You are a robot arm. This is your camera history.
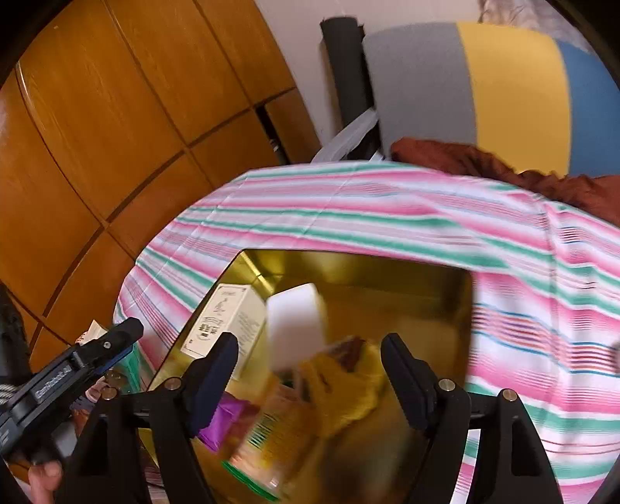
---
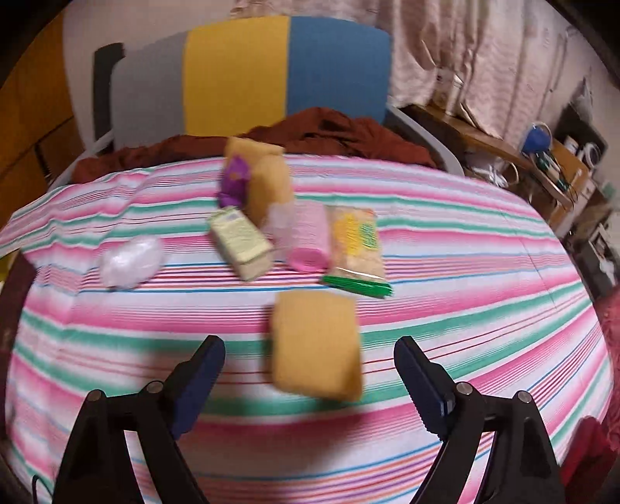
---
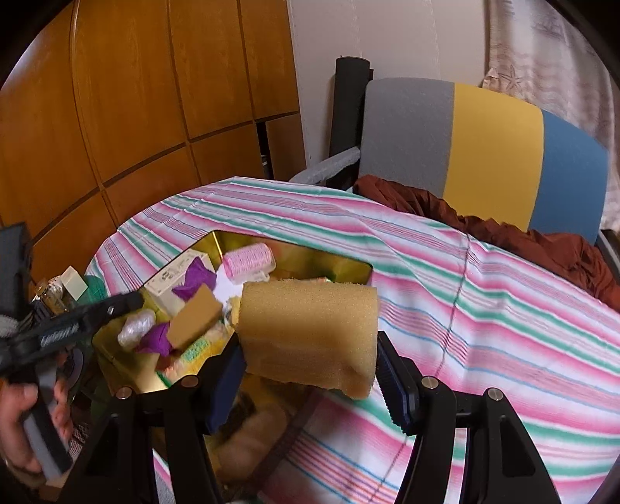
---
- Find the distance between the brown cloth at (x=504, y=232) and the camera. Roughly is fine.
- 33 cm
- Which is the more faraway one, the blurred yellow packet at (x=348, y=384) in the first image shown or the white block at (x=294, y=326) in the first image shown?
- the white block
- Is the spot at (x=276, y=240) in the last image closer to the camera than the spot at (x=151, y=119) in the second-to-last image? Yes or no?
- yes
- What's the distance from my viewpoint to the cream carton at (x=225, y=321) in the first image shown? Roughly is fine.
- 22 cm
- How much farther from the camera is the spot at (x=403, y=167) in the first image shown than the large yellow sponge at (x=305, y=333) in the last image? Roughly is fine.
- 25 cm
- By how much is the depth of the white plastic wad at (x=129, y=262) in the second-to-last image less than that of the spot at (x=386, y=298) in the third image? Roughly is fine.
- 11 cm
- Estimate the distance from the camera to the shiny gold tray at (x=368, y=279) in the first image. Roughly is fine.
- 24 cm
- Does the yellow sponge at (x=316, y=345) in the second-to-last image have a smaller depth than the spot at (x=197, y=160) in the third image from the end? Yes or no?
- yes
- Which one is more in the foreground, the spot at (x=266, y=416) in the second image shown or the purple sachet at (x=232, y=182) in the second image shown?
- the spot at (x=266, y=416) in the second image shown
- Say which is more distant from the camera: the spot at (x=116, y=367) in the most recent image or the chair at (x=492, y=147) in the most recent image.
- the chair at (x=492, y=147) in the most recent image
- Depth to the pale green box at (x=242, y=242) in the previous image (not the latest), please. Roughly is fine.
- 19 cm
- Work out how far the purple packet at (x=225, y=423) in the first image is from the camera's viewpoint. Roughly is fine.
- 17 cm
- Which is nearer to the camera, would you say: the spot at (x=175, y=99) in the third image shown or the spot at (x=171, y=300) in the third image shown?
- the spot at (x=171, y=300) in the third image shown
